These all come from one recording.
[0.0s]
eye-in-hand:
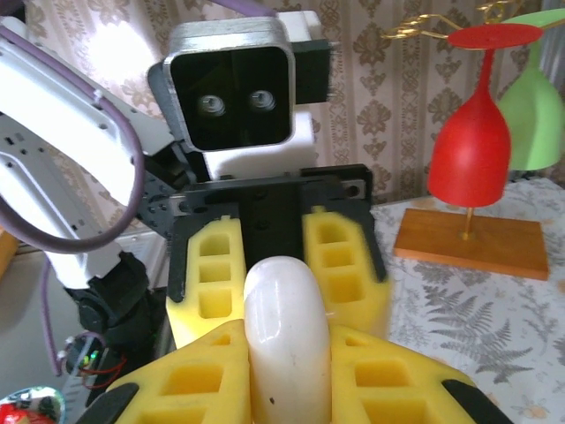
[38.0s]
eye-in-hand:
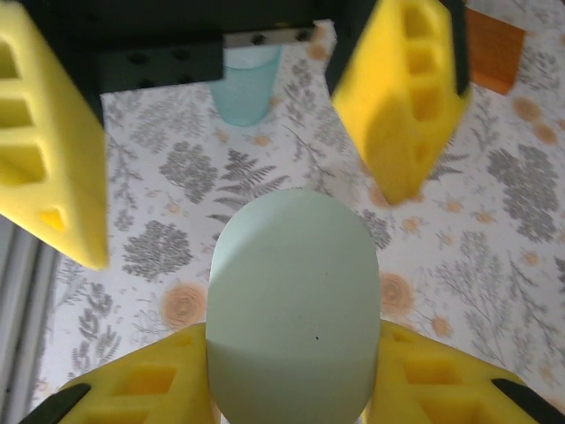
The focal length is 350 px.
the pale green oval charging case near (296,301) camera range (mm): 77
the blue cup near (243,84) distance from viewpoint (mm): 315
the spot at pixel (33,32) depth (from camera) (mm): 78
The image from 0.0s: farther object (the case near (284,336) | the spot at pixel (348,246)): spot at pixel (348,246)
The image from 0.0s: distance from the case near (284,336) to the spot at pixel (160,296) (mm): 545
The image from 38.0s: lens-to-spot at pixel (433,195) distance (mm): 382
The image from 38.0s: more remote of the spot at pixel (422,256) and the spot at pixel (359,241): spot at pixel (422,256)
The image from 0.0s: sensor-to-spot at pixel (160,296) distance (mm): 566
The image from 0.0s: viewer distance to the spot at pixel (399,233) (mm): 588
